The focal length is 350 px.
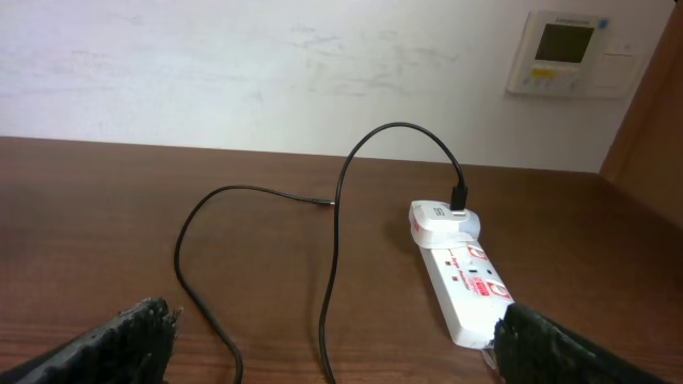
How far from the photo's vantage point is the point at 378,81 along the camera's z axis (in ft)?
1.854

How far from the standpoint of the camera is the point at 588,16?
52.3 cm

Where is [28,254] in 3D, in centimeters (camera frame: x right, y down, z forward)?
(-31.3, 6.4, 34.6)

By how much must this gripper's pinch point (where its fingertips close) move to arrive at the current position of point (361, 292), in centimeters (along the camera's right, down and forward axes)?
(2.3, 6.5, 24.5)

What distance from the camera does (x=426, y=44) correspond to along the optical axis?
540 millimetres

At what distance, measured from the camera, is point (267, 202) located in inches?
18.59

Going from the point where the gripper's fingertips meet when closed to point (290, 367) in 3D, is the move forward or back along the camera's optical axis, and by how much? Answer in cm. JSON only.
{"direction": "forward", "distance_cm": 17.0}

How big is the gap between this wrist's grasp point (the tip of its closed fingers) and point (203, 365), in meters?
0.217

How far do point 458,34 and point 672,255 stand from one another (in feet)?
1.378

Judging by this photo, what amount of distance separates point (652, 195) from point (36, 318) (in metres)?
0.820

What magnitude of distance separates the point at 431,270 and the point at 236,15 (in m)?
0.449

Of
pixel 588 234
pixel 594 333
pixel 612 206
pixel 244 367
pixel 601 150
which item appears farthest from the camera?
pixel 601 150

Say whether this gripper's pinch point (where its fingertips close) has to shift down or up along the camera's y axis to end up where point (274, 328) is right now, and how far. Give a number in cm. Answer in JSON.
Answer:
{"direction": "down", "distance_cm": 8.2}

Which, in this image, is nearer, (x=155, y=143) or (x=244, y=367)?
(x=244, y=367)

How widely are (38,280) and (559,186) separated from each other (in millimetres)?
727

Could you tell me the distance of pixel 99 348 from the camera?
0.068m

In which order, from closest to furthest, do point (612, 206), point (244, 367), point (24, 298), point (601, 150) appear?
point (244, 367) < point (24, 298) < point (612, 206) < point (601, 150)

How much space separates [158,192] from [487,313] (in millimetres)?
423

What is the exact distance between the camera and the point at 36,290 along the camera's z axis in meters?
0.307

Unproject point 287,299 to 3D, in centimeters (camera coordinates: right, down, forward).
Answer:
(-4.8, 10.1, 32.4)

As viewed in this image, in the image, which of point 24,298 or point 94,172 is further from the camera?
point 94,172

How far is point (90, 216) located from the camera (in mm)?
410

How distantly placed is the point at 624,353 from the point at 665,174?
0.398 m

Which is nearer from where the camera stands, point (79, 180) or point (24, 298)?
point (24, 298)

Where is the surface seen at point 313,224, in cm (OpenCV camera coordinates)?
(-3.2, 4.2, 43.6)

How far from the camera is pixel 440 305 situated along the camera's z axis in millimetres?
331

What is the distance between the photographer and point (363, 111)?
23.14 inches
